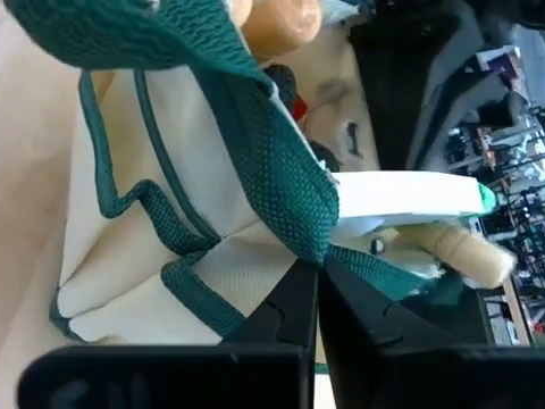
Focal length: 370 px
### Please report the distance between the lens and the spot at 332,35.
About 185 millimetres

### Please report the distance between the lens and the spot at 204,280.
About 120 millimetres

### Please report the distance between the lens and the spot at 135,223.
About 134 millimetres

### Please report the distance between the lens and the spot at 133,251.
About 135 millimetres

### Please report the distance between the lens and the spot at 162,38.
About 82 millimetres

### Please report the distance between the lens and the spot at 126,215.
About 136 millimetres

